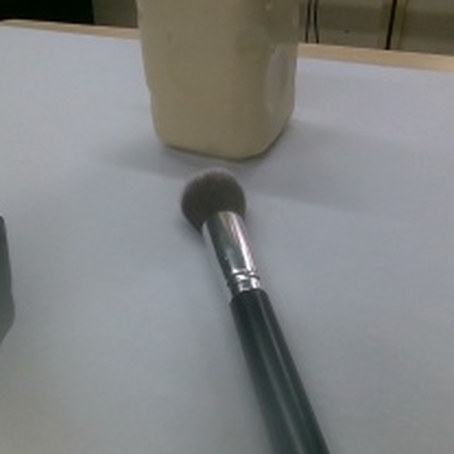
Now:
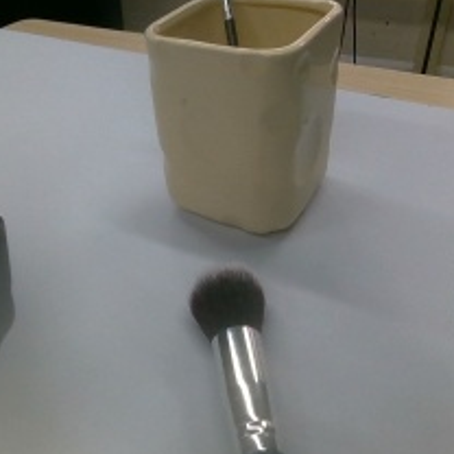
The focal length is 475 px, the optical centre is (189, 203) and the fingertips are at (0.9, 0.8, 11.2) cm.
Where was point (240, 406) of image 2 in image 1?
[230, 263]
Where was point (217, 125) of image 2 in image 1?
[198, 55]
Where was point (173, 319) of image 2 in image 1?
[167, 226]
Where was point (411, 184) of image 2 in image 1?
[369, 121]
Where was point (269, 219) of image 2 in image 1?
[245, 144]
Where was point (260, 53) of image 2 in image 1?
out of view
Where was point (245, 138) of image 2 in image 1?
[222, 64]
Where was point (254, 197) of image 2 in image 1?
[231, 123]
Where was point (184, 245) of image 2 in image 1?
[171, 172]
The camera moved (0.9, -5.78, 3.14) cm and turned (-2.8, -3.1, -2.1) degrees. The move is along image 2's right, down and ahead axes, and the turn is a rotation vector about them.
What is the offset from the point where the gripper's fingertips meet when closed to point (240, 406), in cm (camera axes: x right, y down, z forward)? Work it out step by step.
In image 1: (230, 263)
Lens distortion: small
With the camera's turn undone = (230, 263) rotated by (2.8, 3.1, 2.1) degrees = (254, 242)
Shift in y = 242 - 406 = -164 px
Pixels from centre = 242 - 203 = 39 px
Depth = (focal length * move down - pixels from centre * move ahead) / shift = (475 * (-5.78) - 39 * 3.14) / (-164) = (-2745.5 - 122.46) / (-164) = -2867.96 / (-164) = 17.5 cm
Right of the camera = (x - centre x) * depth / focal length = (240 - 189) * 17.5 / 475 = 1.9 cm
Down from the camera = (y - centre y) * depth / focal length = (406 - 203) * 17.5 / 475 = 7.5 cm
From the fingertips = (right, down, depth) - fingertips = (1.9, 7.5, 17.5) - (0.9, 0.8, 11.2) = (1.0, 6.7, 6.3) cm
Is that point where the fingertips would close? no
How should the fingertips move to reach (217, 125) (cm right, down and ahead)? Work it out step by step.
In image 1: (198, 55)
Lens distortion: small
With the camera's turn undone = (198, 55) rotated by (2.8, 3.1, 2.1) degrees = (230, 30)
Shift in y = 30 - 125 = -95 px
Pixels from centre = 30 - 203 = -173 px
Depth = (focal length * move down - pixels from centre * move ahead) / shift = (475 * (-5.78) - (-173) * 3.14) / (-95) = (-2745.5 - (-543.22)) / (-95) = -2202.28 / (-95) = 23.2 cm
Right of the camera = (x - centre x) * depth / focal length = (217 - 189) * 23.2 / 475 = 1.4 cm
Down from the camera = (y - centre y) * depth / focal length = (125 - 203) * 23.2 / 475 = -3.8 cm
From the fingertips = (right, down, depth) - fingertips = (1.4, -3.8, 23.2) - (0.9, 0.8, 11.2) = (0.5, -4.6, 12.0) cm
Is that point where the fingertips would close? no
